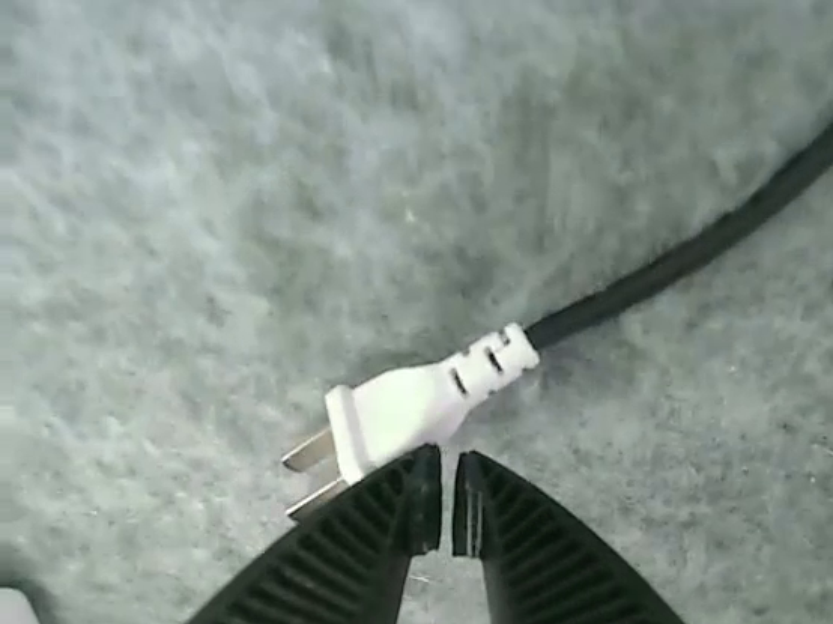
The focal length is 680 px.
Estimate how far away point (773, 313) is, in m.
0.126
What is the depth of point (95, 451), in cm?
14.2
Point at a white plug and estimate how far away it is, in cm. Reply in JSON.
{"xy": [406, 409], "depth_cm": 12.3}
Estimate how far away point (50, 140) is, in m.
0.117
